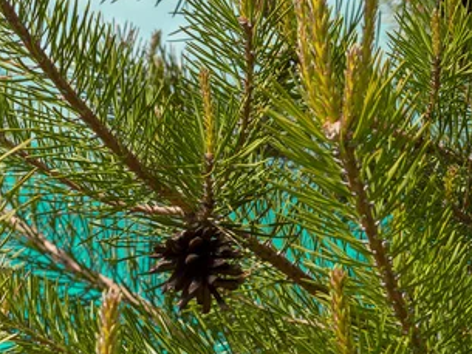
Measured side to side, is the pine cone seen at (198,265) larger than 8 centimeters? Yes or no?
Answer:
No.
